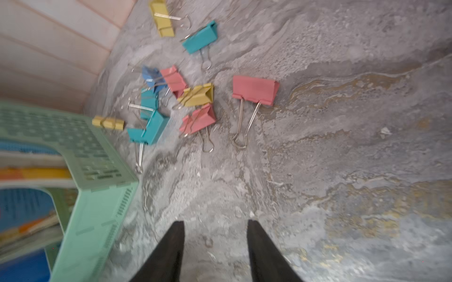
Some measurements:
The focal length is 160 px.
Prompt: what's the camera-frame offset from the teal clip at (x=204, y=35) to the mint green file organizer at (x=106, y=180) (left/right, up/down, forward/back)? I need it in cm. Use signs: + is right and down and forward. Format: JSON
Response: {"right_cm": -16.5, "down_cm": 20.1, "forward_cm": 3.6}

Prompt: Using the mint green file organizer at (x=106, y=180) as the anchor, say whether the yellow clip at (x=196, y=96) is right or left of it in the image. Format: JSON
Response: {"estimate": "right"}

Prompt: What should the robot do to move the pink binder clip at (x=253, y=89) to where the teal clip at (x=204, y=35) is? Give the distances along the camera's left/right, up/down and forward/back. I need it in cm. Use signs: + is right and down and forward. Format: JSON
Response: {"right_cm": -5.9, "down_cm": -8.3, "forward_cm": 4.0}

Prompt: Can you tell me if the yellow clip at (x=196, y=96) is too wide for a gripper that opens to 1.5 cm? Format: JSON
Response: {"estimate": true}

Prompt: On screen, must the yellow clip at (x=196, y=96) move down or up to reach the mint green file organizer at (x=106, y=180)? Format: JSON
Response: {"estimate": "down"}

